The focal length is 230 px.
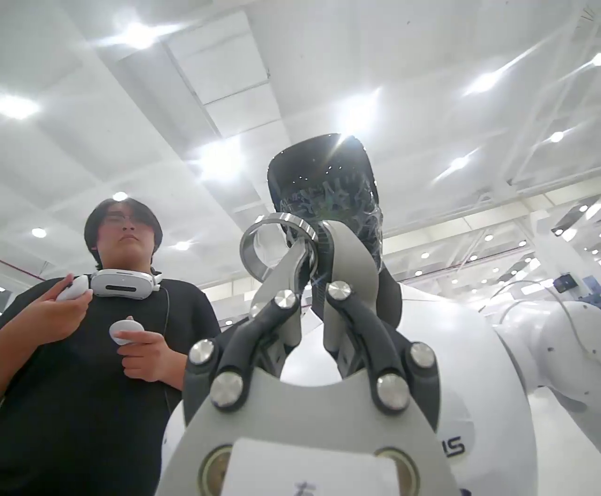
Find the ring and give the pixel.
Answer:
(247, 256)

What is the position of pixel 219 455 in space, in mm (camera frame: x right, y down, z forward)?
(-20, 49, 47)

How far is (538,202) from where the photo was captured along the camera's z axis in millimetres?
4127

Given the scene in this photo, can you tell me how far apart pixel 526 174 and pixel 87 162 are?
22.078ft

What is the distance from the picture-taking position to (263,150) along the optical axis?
2.838 metres

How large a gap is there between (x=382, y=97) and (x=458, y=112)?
1.121m

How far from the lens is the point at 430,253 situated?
4.816 metres

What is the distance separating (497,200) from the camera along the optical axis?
13.788ft

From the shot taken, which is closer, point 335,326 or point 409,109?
point 335,326

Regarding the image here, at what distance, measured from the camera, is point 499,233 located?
4.533 metres

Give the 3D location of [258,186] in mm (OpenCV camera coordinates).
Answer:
(-677, -750, 3267)

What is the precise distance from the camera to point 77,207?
288.3 cm

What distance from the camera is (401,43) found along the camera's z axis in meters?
2.194

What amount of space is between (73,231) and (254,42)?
3.716 meters

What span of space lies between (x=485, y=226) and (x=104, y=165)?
20.499 feet

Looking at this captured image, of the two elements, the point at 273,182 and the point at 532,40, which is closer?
the point at 273,182

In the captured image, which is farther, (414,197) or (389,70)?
(414,197)

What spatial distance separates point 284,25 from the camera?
1.940m
